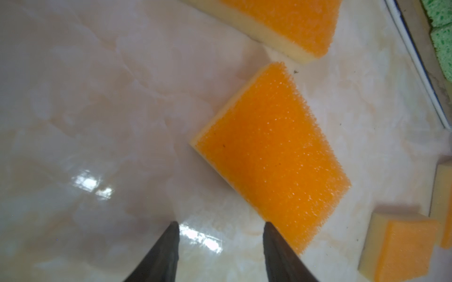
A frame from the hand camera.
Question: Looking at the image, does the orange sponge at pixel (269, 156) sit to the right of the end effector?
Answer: Yes.

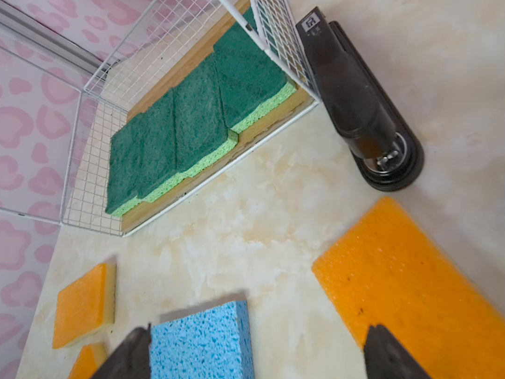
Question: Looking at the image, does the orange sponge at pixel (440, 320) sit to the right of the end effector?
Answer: Yes.

